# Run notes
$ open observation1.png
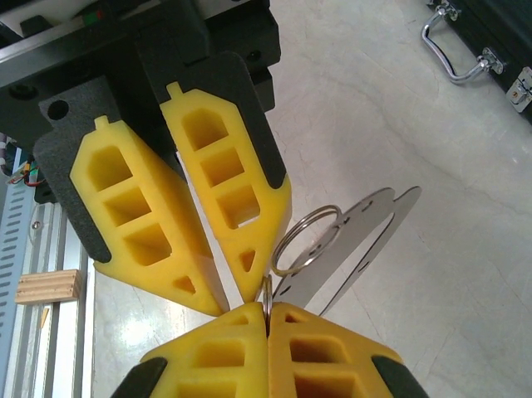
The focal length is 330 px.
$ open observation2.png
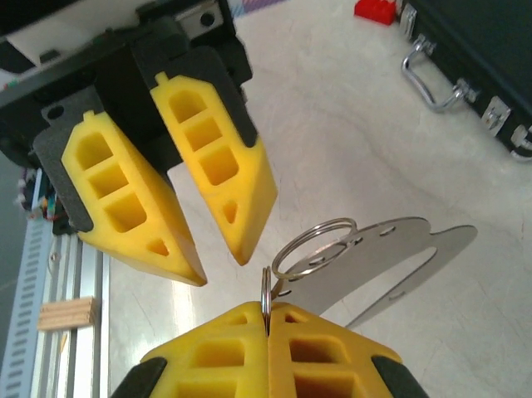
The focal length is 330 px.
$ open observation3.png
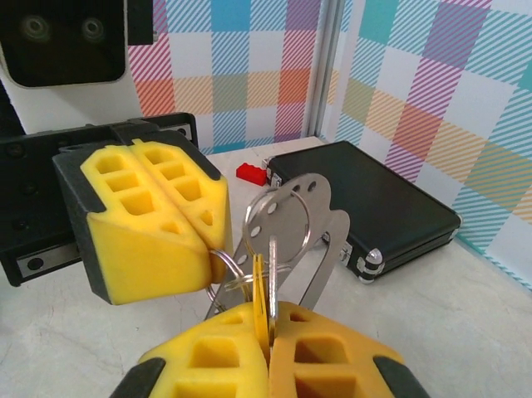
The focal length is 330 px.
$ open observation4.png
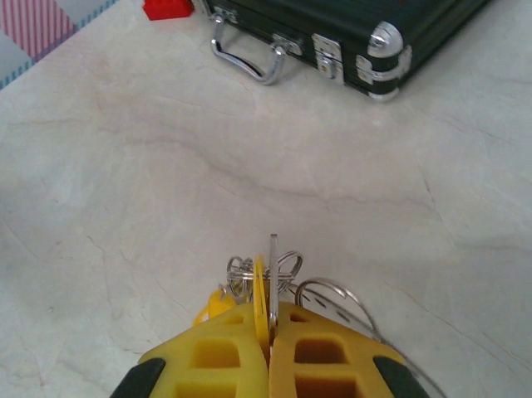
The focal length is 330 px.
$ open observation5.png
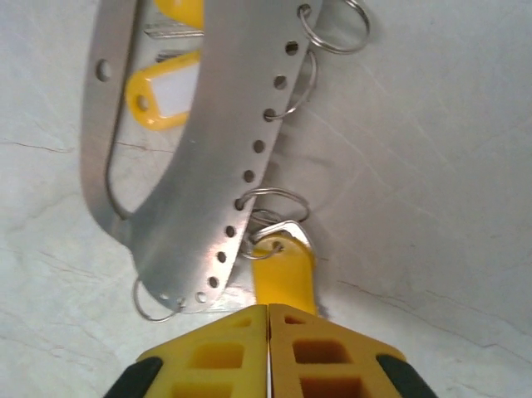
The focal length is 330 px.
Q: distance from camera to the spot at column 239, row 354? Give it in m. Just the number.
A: 0.070
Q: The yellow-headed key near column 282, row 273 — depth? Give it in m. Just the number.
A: 0.112
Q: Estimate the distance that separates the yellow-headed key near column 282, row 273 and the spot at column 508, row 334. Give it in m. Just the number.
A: 0.073
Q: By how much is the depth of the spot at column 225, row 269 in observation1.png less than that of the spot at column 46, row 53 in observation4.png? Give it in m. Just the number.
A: 0.195
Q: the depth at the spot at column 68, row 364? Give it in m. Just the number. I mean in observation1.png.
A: 0.311
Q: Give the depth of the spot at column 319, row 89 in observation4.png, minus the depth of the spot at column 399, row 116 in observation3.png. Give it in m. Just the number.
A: -0.381
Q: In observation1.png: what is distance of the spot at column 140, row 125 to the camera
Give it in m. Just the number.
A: 0.103
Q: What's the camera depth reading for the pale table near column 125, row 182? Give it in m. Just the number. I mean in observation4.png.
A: 0.307
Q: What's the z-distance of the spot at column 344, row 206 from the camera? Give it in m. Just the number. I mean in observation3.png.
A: 0.523
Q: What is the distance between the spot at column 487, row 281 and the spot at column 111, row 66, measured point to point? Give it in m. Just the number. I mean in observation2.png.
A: 0.352
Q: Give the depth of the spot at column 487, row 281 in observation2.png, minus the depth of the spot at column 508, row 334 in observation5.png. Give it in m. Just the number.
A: 0.206
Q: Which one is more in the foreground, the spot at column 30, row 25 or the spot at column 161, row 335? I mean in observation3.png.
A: spot at column 30, row 25
